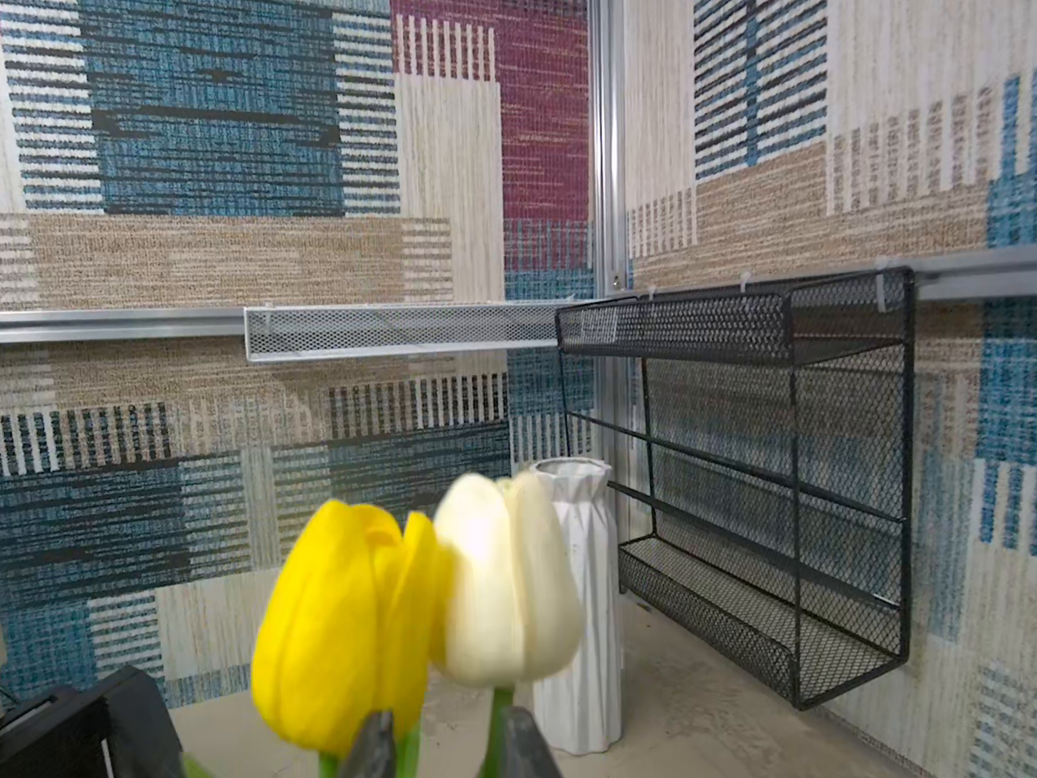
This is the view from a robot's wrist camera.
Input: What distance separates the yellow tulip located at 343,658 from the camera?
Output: 9.4 cm
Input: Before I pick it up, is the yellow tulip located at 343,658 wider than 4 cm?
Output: No
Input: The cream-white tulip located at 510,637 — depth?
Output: 10.1 cm
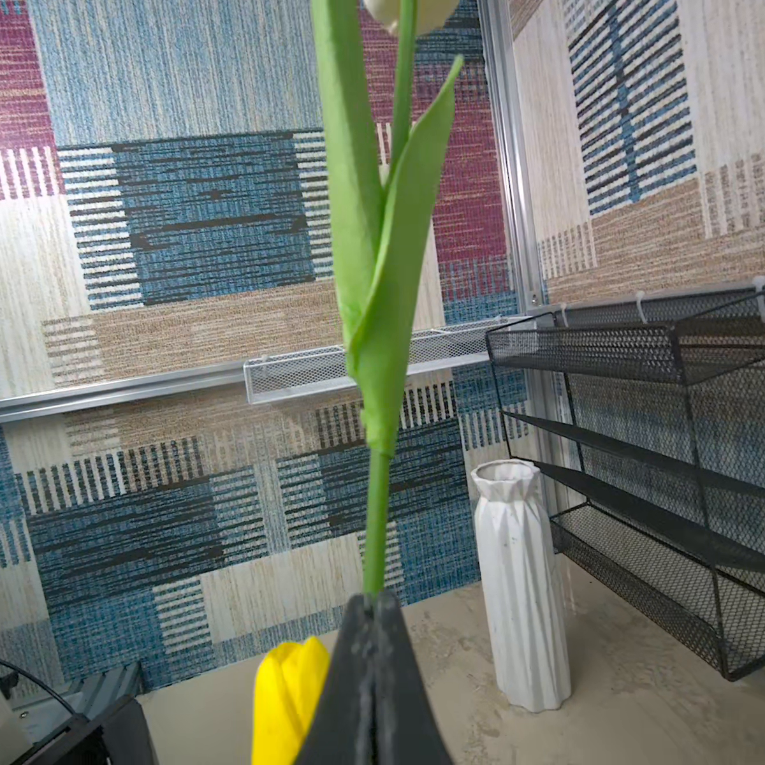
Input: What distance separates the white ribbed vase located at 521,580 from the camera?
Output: 44.7 cm
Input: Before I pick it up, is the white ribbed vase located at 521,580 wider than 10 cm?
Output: No
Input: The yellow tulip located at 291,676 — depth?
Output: 12.2 cm
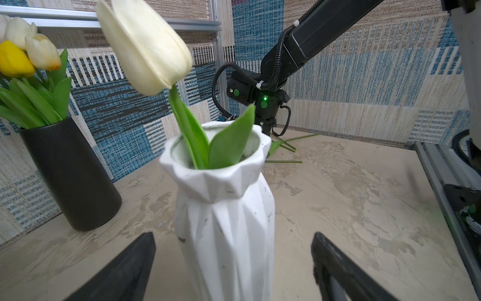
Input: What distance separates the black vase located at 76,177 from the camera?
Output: 31.8 cm
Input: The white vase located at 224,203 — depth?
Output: 10.0 cm
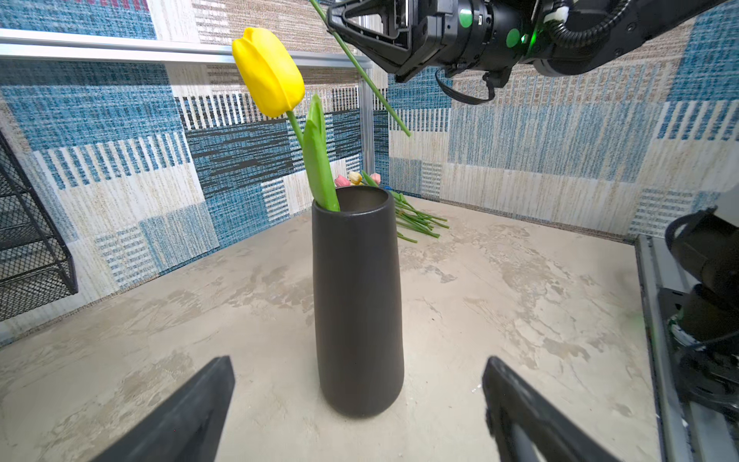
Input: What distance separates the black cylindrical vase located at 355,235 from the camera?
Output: 19.8 cm
